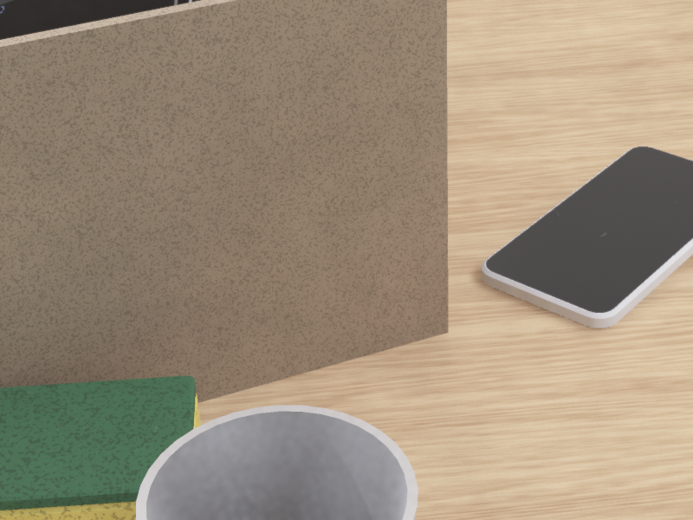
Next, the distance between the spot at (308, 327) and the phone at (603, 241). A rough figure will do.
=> 15 cm
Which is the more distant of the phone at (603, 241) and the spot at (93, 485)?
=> the phone at (603, 241)
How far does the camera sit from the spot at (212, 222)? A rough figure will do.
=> 54 cm
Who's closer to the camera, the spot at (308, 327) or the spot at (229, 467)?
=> the spot at (229, 467)
